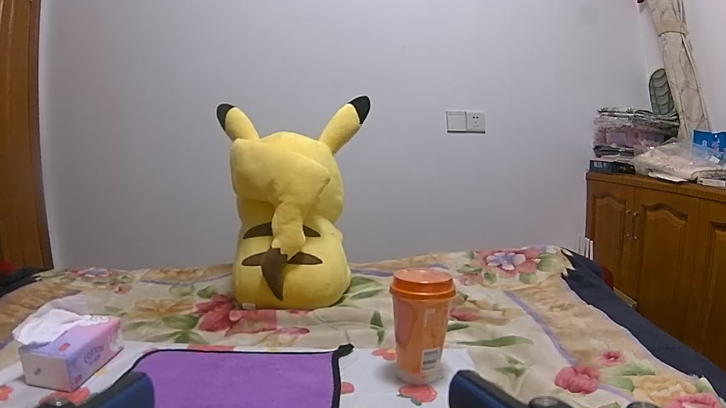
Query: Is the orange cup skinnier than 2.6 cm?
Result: Nope.
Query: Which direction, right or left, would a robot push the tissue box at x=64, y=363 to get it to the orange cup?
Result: Right.
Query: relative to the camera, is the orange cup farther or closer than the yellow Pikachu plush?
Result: Closer.
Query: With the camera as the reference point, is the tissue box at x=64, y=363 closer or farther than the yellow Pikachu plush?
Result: Closer.
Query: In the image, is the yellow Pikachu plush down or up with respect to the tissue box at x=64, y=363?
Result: Up.
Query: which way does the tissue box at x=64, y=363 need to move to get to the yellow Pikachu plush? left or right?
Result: Right.
